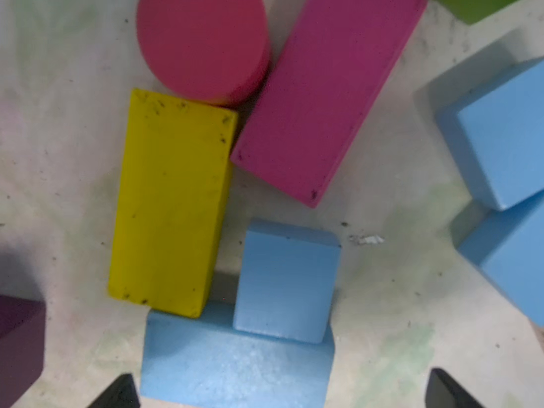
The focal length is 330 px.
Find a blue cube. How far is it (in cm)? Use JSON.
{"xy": [286, 282], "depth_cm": 10.1}
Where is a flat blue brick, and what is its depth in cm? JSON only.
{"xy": [236, 364], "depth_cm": 10.5}
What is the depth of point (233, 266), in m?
0.12
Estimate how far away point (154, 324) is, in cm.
10.4
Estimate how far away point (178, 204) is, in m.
0.10
